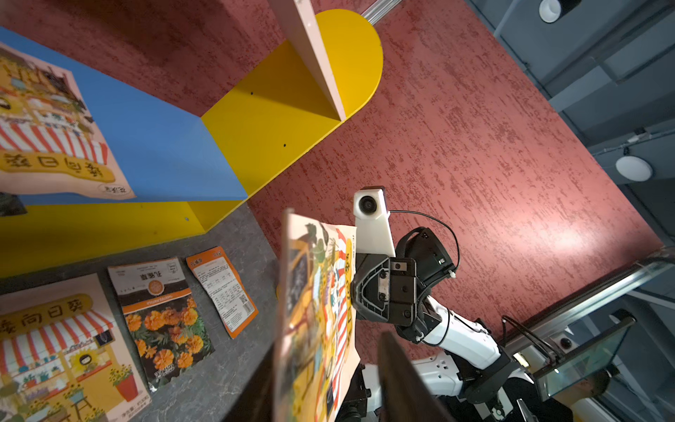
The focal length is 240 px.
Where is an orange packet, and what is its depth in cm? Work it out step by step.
Location: (209, 264)
Opposite edges: (202, 252), (246, 325)
Apparent span = √((246 − 202)² + (325 − 252)²) = 85 px
Real span ≈ 17.5 cm
Distance from the camera = focal length × real span ÷ apparent span = 240 × 17.5 ÷ 85 = 49.4 cm
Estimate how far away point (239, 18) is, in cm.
55.5
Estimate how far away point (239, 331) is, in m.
0.479
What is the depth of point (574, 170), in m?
0.682
